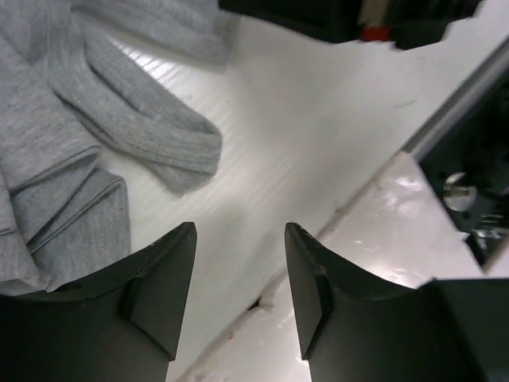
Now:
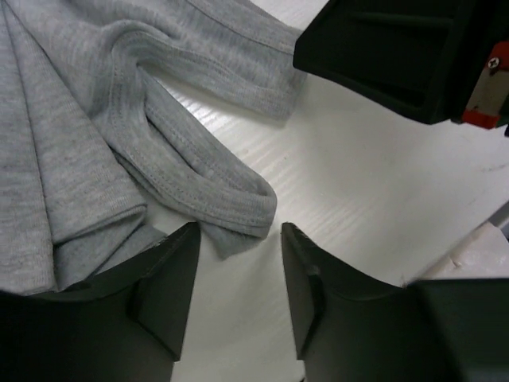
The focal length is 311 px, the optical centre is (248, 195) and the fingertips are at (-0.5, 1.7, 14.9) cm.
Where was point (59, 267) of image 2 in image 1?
[18, 215]
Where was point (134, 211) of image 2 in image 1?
[89, 152]
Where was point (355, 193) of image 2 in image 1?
[291, 132]
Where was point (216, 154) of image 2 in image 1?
[162, 99]
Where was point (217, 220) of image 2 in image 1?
[169, 159]
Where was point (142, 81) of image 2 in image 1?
[80, 27]
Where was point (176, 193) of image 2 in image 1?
[128, 136]
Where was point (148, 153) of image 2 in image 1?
[95, 99]
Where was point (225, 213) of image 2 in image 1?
[176, 153]
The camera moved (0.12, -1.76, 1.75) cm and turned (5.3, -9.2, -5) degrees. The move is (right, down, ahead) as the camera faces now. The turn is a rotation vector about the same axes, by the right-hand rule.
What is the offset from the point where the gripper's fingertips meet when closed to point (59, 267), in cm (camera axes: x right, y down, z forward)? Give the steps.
In image 1: (18, 215)
Lens distortion: small
With the camera's turn undone = (18, 215) rotated by (-5.3, 9.2, 5) degrees = (84, 224)
Disparity in y = 224 - 267 = -43 px
Pixels from centre = 224 - 195 = 29 px
Depth = (focal length * move down - pixels from centre * move ahead) / disparity = (311 * (-1.76) - 29 * 1.75) / (-43) = (-547.36 - 50.75) / (-43) = -598.11 / (-43) = 13.9 cm
Right of the camera ~ -8.6 cm
Down from the camera ~ 3.3 cm
Offset = (right, down, depth) - fingertips = (-8.6, 3.3, 13.9) - (-0.5, 1.7, 14.9) = (-8.1, 1.6, -1.0) cm
If I closed now, would that point be between the fingertips? no
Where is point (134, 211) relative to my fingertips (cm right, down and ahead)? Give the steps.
In image 1: (89, 152)
Lens distortion: small
With the camera's turn undone = (89, 152) rotated by (-5.3, 9.2, 5) degrees = (152, 172)
Disparity in y = 172 - 211 = -39 px
Pixels from centre = 172 - 195 = -23 px
Depth = (focal length * move down - pixels from centre * move ahead) / disparity = (311 * (-1.76) - (-23) * 1.75) / (-39) = (-547.36 - (-40.25)) / (-39) = -507.11 / (-39) = 13.0 cm
Right of the camera = (x - centre x) * depth / focal length = (134 - 248) * 13.0 / 311 = -4.8 cm
Down from the camera = (y - centre y) * depth / focal length = (211 - 195) * 13.0 / 311 = 0.7 cm
Offset = (right, down, depth) - fingertips = (-4.8, 0.7, 13.0) - (-0.5, 1.7, 14.9) = (-4.3, -1.0, -1.9) cm
If I closed now, would that point be between the fingertips? no
